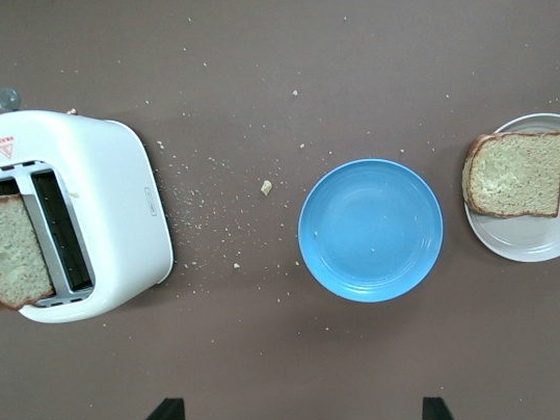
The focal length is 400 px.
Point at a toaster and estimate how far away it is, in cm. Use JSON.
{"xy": [79, 171], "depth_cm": 40.2}
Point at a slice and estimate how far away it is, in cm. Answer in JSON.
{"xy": [512, 171], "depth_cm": 52.0}
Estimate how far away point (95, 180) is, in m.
0.415
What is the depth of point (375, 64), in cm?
52.7
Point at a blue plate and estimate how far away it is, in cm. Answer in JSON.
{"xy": [370, 233], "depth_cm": 56.9}
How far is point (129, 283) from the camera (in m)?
0.453
